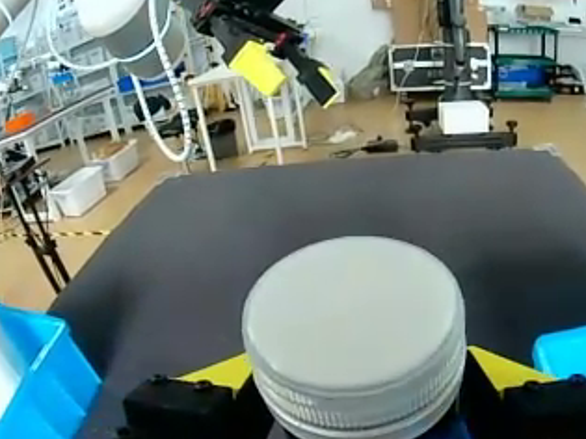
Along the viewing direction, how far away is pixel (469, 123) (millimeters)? 2221 mm.
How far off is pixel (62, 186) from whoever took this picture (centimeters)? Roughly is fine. 257 cm.
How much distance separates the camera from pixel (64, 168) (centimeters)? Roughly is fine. 347 cm.
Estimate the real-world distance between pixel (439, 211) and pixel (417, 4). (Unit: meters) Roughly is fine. 3.55 m.
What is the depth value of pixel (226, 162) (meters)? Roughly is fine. 2.84 m.
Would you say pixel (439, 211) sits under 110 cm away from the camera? Yep.
